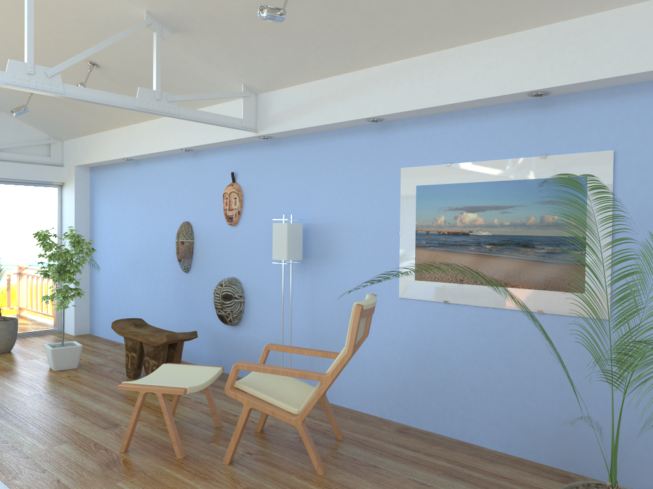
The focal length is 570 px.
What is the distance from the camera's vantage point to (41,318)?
293 inches

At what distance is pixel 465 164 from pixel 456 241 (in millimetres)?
512

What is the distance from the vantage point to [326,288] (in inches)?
180

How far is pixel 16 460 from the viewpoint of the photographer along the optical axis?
335 centimetres

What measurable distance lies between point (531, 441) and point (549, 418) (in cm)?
20

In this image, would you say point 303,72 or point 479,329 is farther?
point 303,72

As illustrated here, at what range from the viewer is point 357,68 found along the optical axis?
4059 millimetres

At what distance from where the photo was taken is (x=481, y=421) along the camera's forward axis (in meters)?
3.67

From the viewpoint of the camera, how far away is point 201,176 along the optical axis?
574 centimetres

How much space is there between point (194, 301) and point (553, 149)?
3850 millimetres

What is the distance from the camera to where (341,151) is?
446cm

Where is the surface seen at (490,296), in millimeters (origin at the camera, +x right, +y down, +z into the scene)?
(1043, 332, 3608)

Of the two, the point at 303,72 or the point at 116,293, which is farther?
the point at 116,293

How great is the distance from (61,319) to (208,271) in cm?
314

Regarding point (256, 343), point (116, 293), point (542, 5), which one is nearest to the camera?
point (542, 5)

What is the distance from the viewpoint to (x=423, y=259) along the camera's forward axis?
12.9ft

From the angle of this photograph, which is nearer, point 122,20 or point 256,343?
point 122,20

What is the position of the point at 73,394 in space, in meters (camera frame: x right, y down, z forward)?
(-2.11, 1.25, 4.72)

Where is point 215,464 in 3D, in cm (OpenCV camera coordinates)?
(-66, 130, 333)

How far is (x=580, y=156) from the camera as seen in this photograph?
3.23 m

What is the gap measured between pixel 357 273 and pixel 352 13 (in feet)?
6.13

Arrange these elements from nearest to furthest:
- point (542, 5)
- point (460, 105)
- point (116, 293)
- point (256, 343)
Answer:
point (542, 5) → point (460, 105) → point (256, 343) → point (116, 293)

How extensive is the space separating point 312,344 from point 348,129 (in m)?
1.77
